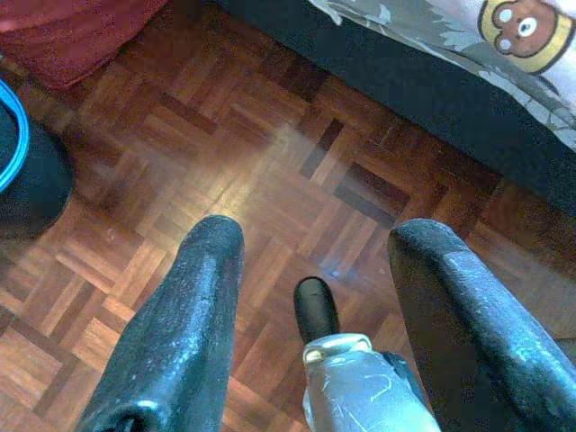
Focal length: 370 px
Is the spot at <548, 116> farther from the camera than the wooden floor at <269, 162>, or is it the other way around?

the wooden floor at <269, 162>

Is the spot at <538, 36> farther from the camera than the spot at <496, 200>, or is it the other way around?

the spot at <496, 200>

Is the spot at <74, 69> farther from the camera than the spot at <382, 58>, or is it the other way around?

the spot at <74, 69>

Depth to the spot at <168, 148>, please. Use cm. A rough figure will do.

approximately 72 cm

Estimate the camera's range to the spot at <231, 45>. Use cm. A rough figure will do.

approximately 73 cm

Kindly provide the distance between the wooden floor at <269, 162> and the spot at <496, 200>. Use cm. A rough figure will do.

approximately 45 cm

